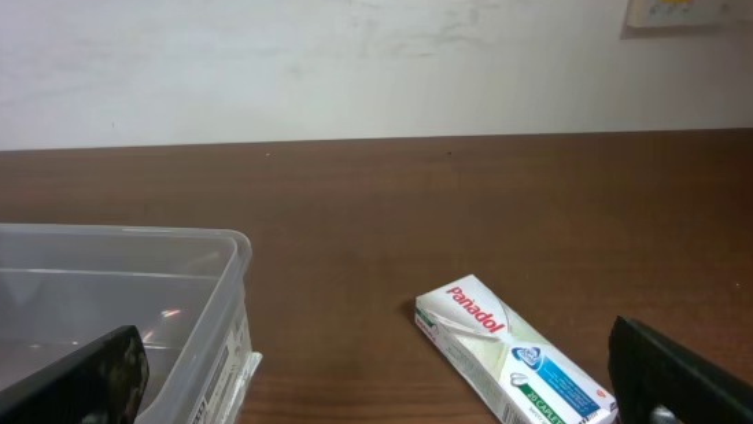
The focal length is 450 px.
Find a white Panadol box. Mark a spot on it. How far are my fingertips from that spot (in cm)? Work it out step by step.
Where the fingertips would meet: at (358, 349), depth ≈ 9.5 cm
White Panadol box: at (545, 398), depth ≈ 23.5 cm
Ahead = object depth - fingertip depth = 23.5 - 9.5 = 14.0 cm
Right of the fingertips ≈ 9.9 cm
Down from the fingertips ≈ 7.8 cm
Total distance = sqrt(ahead^2 + right^2 + down^2) = sqrt(14.0^2 + 9.9^2 + 7.8^2) = 18.8 cm
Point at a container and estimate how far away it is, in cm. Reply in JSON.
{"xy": [41, 286], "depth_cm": 29.0}
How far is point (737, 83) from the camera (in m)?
0.583
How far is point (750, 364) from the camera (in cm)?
28.5
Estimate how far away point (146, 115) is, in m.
0.617
